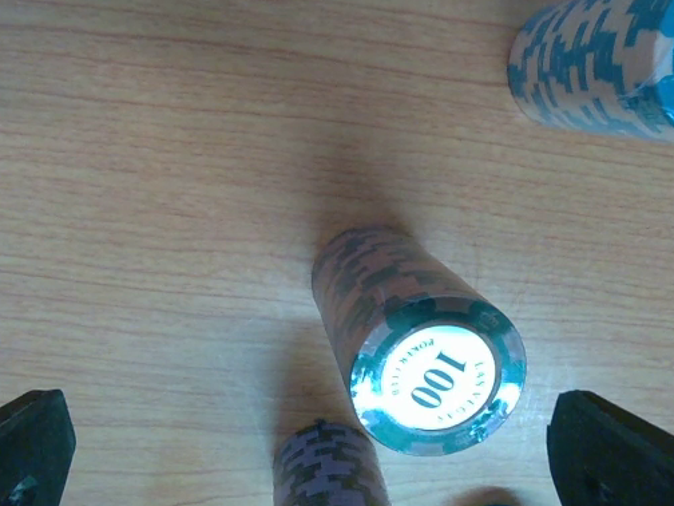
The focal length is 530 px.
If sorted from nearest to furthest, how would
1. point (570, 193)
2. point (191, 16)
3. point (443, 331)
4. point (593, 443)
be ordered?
point (593, 443), point (443, 331), point (191, 16), point (570, 193)

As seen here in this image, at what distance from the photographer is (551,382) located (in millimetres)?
200

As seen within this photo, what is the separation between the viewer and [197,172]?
163 millimetres

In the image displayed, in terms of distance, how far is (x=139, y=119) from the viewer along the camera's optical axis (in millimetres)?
156

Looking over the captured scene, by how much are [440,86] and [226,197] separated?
3.01 inches

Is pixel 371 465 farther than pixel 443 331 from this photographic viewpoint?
Yes

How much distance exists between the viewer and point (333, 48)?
0.158 m

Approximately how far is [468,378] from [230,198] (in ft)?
0.301

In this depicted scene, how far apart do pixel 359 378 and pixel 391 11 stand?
0.110 metres

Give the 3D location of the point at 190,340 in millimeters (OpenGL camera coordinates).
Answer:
(-50, -30, -178)

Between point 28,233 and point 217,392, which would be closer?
point 28,233

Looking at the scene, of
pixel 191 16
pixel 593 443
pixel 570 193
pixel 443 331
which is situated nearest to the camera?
pixel 593 443

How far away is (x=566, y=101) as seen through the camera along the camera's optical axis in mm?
138

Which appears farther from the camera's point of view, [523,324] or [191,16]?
[523,324]

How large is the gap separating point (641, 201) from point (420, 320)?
4.65 inches

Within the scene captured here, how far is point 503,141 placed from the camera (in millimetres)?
172

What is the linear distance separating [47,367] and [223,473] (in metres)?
0.074

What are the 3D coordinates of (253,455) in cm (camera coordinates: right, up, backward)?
(-3.1, -7.5, -19.4)

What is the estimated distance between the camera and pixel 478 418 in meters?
0.120

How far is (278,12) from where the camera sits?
153mm

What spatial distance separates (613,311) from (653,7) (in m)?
0.121

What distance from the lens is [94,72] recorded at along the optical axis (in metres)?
0.151

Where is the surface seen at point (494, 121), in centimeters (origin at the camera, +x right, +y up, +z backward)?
(5.1, 4.3, -17.0)
